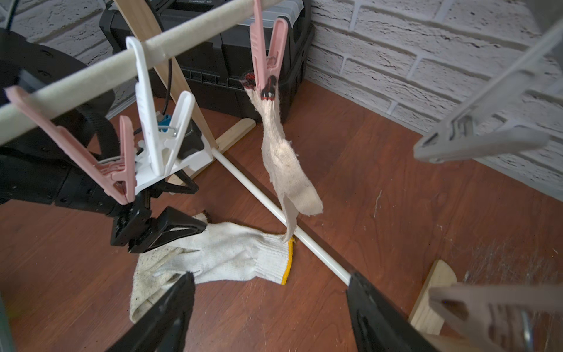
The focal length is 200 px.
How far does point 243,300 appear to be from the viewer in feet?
0.966

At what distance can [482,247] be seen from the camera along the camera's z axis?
30.0 centimetres

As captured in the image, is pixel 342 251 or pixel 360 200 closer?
pixel 342 251

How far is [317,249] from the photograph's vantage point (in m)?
0.296

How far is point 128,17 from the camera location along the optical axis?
197 millimetres

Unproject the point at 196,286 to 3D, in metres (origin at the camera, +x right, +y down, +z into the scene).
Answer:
(-0.118, 0.166, 0.309)

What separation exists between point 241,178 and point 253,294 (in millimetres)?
179

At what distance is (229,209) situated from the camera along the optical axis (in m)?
0.360

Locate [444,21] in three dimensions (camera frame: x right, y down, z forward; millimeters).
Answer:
(258, -209, 293)

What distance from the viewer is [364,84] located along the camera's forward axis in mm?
429

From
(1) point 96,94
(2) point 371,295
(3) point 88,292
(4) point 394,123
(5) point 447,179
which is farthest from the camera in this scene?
(4) point 394,123

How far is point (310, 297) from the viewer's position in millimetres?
288

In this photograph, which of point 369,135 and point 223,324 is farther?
point 369,135

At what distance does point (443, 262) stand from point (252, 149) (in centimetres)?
35.8

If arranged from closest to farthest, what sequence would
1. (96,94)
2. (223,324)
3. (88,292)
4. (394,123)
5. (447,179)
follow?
(96,94) < (223,324) < (88,292) < (447,179) < (394,123)

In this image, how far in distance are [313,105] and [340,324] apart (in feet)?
1.296

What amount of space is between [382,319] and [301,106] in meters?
0.443

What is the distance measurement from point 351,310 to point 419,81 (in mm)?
418

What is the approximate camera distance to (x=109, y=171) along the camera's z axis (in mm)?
144

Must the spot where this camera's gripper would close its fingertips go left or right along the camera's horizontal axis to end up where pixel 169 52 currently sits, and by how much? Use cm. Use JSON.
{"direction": "left", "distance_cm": 7.3}

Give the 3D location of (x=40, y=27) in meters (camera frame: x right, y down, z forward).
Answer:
(-0.484, -0.284, 0.412)

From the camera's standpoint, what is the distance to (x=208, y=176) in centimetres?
39.4

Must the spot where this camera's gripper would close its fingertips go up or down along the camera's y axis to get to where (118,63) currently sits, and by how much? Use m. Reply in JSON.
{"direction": "up", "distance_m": 0.113}

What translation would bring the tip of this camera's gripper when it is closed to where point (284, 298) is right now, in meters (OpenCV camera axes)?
(0.019, 0.122, 0.195)

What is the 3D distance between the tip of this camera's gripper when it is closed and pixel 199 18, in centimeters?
17.2

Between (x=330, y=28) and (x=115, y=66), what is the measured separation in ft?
1.349
